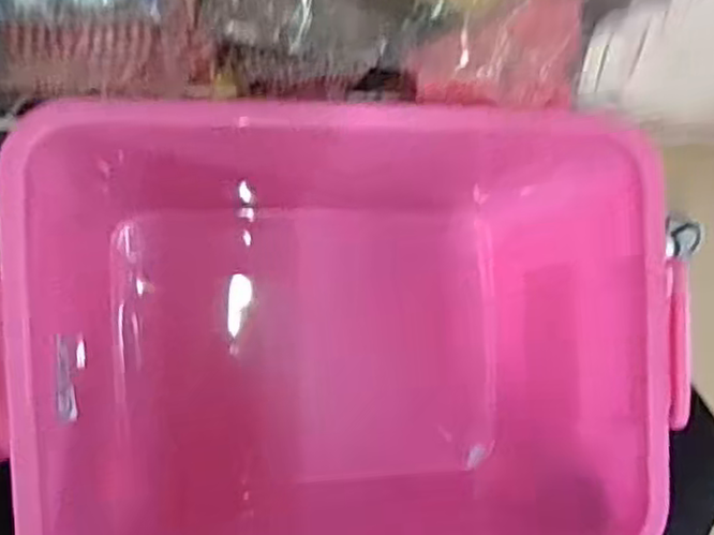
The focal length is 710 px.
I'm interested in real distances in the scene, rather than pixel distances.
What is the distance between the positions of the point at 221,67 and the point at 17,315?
318mm

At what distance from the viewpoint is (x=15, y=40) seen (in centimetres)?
64.7

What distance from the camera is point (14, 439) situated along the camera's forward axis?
0.52 metres

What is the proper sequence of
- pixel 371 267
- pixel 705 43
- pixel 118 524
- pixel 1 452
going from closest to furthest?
pixel 705 43
pixel 1 452
pixel 118 524
pixel 371 267

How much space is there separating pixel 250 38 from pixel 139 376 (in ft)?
1.50

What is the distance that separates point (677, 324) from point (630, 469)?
0.13 m

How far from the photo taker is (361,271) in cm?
94.6

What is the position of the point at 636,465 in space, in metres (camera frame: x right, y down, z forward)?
(0.245, 0.177, 0.625)

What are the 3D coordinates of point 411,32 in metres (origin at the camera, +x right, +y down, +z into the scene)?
(0.045, -0.198, 0.648)

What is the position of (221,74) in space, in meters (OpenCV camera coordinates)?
(-0.132, -0.182, 0.710)

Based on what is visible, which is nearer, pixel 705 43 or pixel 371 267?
pixel 705 43

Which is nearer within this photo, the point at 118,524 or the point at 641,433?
the point at 641,433

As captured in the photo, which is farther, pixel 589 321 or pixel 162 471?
pixel 162 471

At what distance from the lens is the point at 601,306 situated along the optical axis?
0.68 metres

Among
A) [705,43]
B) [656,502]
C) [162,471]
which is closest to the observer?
[705,43]

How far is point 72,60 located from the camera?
64.6 centimetres

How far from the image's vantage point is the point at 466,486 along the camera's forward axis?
859 millimetres

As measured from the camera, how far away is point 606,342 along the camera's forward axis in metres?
0.68

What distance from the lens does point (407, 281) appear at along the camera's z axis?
3.066ft

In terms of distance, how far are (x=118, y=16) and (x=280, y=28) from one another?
0.490 ft

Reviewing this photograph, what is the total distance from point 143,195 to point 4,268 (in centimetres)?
38.6

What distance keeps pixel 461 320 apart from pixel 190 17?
47.1cm

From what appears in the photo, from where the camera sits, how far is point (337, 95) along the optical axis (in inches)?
27.39
